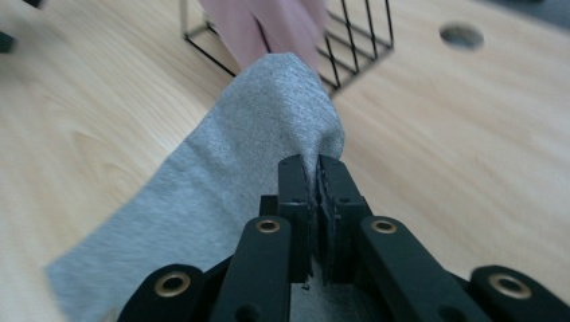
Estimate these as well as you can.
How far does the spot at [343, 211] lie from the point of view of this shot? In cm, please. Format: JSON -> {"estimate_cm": 7.9}
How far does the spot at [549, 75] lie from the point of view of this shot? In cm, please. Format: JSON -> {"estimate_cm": 30.2}
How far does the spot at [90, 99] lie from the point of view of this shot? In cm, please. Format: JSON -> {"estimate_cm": 30.1}
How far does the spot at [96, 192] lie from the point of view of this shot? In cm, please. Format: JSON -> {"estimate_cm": 24.3}
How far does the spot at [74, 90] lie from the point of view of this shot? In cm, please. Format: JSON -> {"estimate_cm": 31.0}
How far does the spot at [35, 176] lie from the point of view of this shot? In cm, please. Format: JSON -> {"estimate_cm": 25.3}
